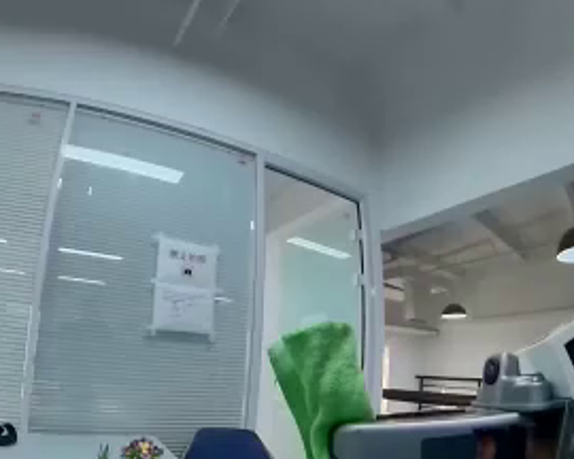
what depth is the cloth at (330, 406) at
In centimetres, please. Close to 16.9 cm.
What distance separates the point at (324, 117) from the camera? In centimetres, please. Roughly 263.5 cm.
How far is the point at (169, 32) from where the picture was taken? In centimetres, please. Looks like 198.9 cm.
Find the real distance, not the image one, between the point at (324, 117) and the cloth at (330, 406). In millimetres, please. Best guess: 2658 mm.
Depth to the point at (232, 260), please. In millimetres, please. 1701 mm from the camera.
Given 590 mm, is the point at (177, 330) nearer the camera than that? no
